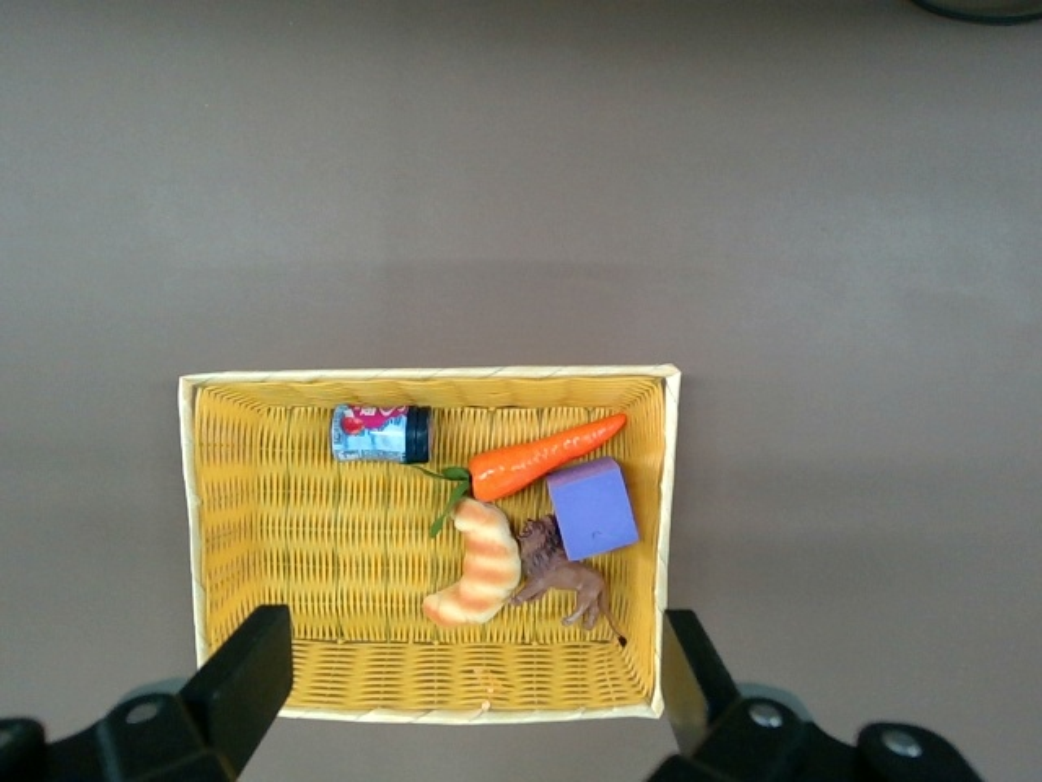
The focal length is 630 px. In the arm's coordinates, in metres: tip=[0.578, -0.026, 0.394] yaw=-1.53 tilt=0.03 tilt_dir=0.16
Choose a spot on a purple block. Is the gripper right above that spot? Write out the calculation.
Purple block: pixel (588, 492)
Where the gripper would land: (510, 425)
Error right in the image ≈ 0.062 m
Error up in the image ≈ -0.048 m
Image right, in the arm's axes = (cos(yaw), sin(yaw)) = (cos(-1.53), sin(-1.53)) = (0.041, -0.999)
Image up, in the arm's axes = (-sin(yaw), cos(yaw)) = (0.999, 0.041)
Move = error right · image right + error up · image up = 0.062 · (0.041, -0.999) + (-0.048) · (0.999, 0.041) = (-0.045, -0.064) m
Goal = tip + move = (0.578, -0.026) + (-0.045, -0.064) = (0.533, -0.090) m
Distance to move = √((-0.045)² + (-0.064)²) = 0.078 m
Lined up (within 0.02 m)? 0.078 ≥ 0.02, so no
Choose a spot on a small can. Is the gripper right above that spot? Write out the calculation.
Small can: pixel (367, 432)
Where the gripper would land: (510, 425)
Error right in the image ≈ -0.114 m
Error up in the image ≈ 0.003 m
Image right, in the arm's axes = (cos(yaw), sin(yaw)) = (cos(-1.53), sin(-1.53)) = (0.041, -0.999)
Image up, in the arm's axes = (-sin(yaw), cos(yaw)) = (0.999, 0.041)
Move = error right · image right + error up · image up = -0.114 · (0.041, -0.999) + 0.003 · (0.999, 0.041) = (-0.002, 0.114) m
Goal = tip + move = (0.578, -0.026) + (-0.002, 0.114) = (0.576, 0.088) m
Distance to move = √((-0.002)² + 0.114²) = 0.114 m
Lined up (within 0.02 m)? 0.114 ≥ 0.02, so no
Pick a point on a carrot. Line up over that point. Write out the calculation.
Carrot: pixel (497, 473)
Where the gripper would land: (510, 425)
Error right in the image ≈ -0.010 m
Error up in the image ≈ -0.035 m
Image right, in the arm's axes = (cos(yaw), sin(yaw)) = (cos(-1.53), sin(-1.53)) = (0.041, -0.999)
Image up, in the arm's axes = (-sin(yaw), cos(yaw)) = (0.999, 0.041)
Move = error right · image right + error up · image up = -0.010 · (0.041, -0.999) + (-0.035) · (0.999, 0.041) = (-0.035, 0.009) m
Goal = tip + move = (0.578, -0.026) + (-0.035, 0.009) = (0.543, -0.017) m
Distance to move = √((-0.035)² + 0.009²) = 0.036 m
Lined up before the move (within 0.02 m)? 0.036 ≥ 0.02, so no
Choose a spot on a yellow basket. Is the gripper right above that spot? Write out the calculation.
Yellow basket: pixel (298, 528)
Where the gripper would land: (510, 425)
Error right in the image ≈ -0.191 m
Error up in the image ≈ -0.090 m
Image right, in the arm's axes = (cos(yaw), sin(yaw)) = (cos(-1.53), sin(-1.53)) = (0.041, -0.999)
Image up, in the arm's axes = (-sin(yaw), cos(yaw)) = (0.999, 0.041)
Move = error right · image right + error up · image up = -0.191 · (0.041, -0.999) + (-0.090) · (0.999, 0.041) = (-0.098, 0.187) m
Goal = tip + move = (0.578, -0.026) + (-0.098, 0.187) = (0.480, 0.161) m
Distance to move = √((-0.098)² + 0.187²) = 0.211 m
Lined up (within 0.02 m)? 0.211 ≥ 0.02, so no
